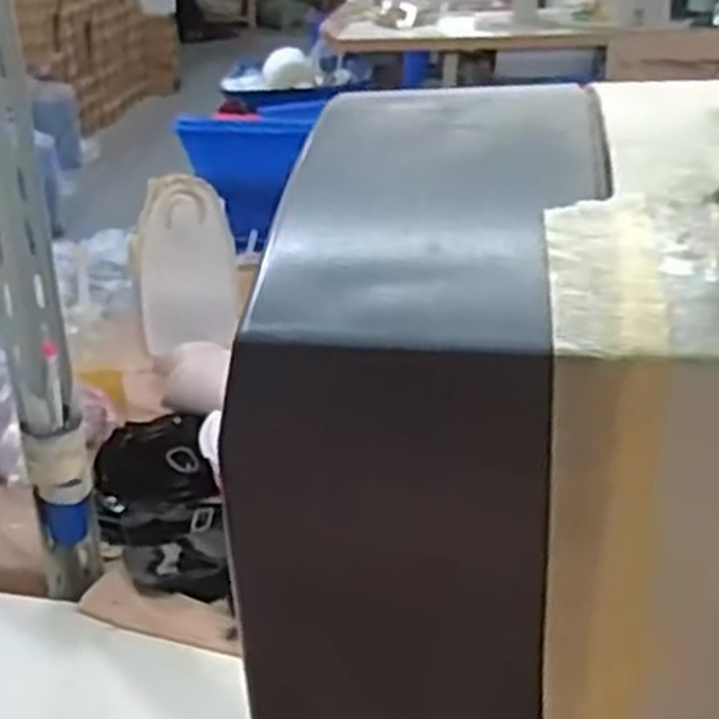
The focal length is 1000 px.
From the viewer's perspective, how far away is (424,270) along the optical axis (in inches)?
6.01

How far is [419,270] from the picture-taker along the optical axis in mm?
153

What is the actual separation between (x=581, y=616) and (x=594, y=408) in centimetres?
3.6

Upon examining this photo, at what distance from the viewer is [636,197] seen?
16.0 cm

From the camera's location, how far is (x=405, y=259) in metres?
0.155

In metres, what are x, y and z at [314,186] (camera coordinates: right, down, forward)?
(-0.008, -0.030, 0.173)

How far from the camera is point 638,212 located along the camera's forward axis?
158 millimetres

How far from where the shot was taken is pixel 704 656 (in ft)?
0.532

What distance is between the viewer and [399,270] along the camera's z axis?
0.153 metres

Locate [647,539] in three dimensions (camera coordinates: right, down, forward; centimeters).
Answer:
(4.0, 2.6, 15.3)

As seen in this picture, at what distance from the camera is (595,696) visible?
0.555 feet

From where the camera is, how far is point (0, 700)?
62.8 centimetres

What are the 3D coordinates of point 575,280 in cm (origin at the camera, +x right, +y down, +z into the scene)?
(3.0, -1.1, 14.9)
